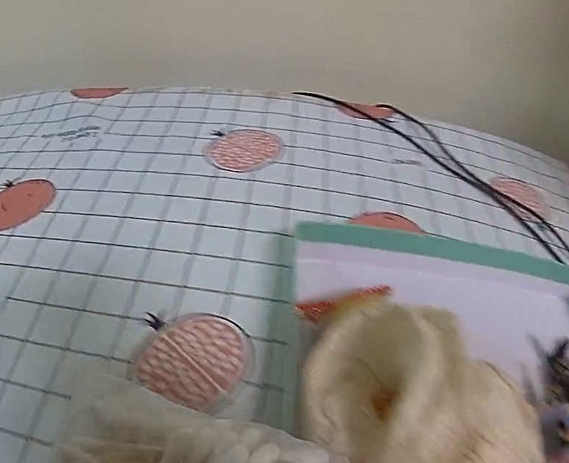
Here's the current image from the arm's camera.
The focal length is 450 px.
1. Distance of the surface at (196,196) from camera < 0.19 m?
no
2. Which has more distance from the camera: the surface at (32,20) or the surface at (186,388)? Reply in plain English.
Between the surface at (32,20) and the surface at (186,388), the one that lies farther from the camera is the surface at (32,20).
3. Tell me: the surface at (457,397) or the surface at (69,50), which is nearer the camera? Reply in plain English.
Depth-wise, of the surface at (457,397) and the surface at (69,50), the nearer is the surface at (457,397).
